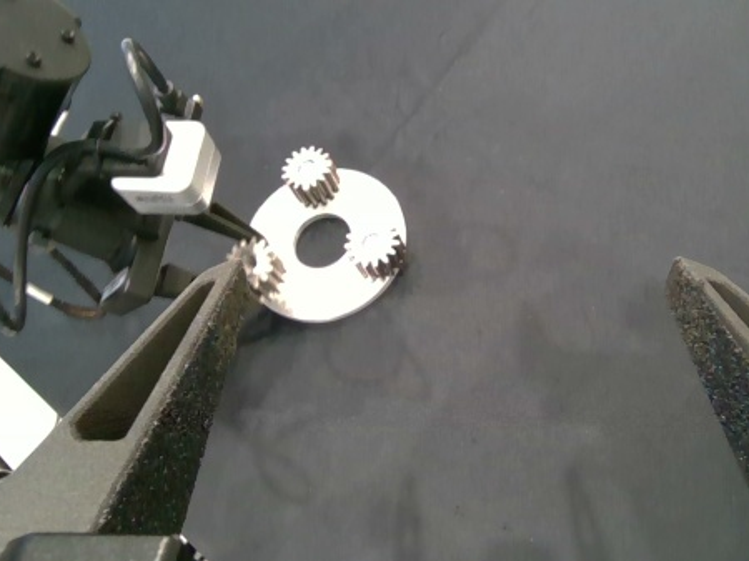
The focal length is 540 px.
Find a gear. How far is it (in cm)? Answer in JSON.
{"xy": [308, 173], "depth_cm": 43.3}
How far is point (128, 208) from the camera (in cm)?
31.2
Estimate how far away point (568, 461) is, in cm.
35.8
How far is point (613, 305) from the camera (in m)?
0.389
